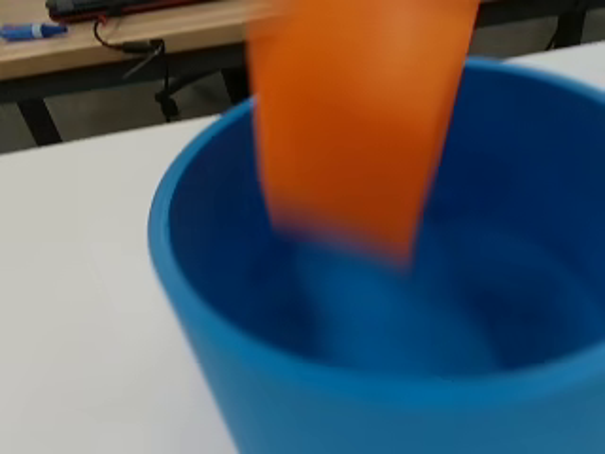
How far does the spot at pixel 103,31 lie from the point of view of this shot, in centimetres? Answer in a sentence.
By my estimate, the spot at pixel 103,31 is 90.9 cm from the camera.

Find which of the spot at pixel 25,108 and the spot at pixel 2,260 lies farther from the camera. Answer in a sentence.
Out of the spot at pixel 25,108 and the spot at pixel 2,260, the one further from the camera is the spot at pixel 25,108.

how far away is the spot at pixel 556,209 from the camera in this shot
In centimetres, please. Answer in a sentence.
The estimated depth of the spot at pixel 556,209 from the camera is 23.2 cm.

The spot at pixel 273,375 closer than 19 cm to the lens?
yep

At what distance from the camera does the spot at pixel 159,345 appear, in centimetres? Answer in a sentence.
The z-distance from the camera to the spot at pixel 159,345 is 27.4 cm.

Camera distance of the spot at pixel 329,339, in centimetres? Answer in a sentence.
The spot at pixel 329,339 appears at a camera distance of 26.0 cm.

